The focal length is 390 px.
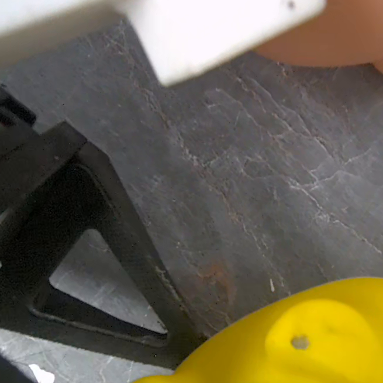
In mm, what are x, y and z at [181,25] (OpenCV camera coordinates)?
(-1, -23, 66)

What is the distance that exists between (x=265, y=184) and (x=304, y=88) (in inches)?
1.94

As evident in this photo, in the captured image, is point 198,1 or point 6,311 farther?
point 6,311

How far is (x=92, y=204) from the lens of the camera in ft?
0.435

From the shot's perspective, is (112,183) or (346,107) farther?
(346,107)

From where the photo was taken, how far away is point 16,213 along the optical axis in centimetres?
9.6

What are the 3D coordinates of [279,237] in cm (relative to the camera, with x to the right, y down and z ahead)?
(4.2, 2.0, 17.9)

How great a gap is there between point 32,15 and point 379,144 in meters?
0.169

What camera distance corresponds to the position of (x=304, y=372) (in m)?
0.084

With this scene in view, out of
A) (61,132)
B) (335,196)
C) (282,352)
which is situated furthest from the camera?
(335,196)

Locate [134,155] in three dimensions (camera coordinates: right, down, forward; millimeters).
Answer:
(-24, -14, 191)

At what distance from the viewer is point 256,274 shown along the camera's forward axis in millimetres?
177

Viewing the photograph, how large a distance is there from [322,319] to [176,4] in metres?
0.067

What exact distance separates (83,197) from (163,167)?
0.062 metres

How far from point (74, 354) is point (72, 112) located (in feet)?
0.326

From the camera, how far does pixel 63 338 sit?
5.69 inches

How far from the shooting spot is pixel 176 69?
6.8cm

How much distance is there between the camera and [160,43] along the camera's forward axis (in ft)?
0.220

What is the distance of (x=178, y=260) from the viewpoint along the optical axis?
18.0 cm

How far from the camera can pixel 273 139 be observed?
0.621 feet

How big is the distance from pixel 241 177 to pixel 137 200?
48 mm

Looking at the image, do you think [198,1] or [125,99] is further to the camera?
[125,99]

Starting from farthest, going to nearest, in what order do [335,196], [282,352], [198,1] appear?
1. [335,196]
2. [282,352]
3. [198,1]
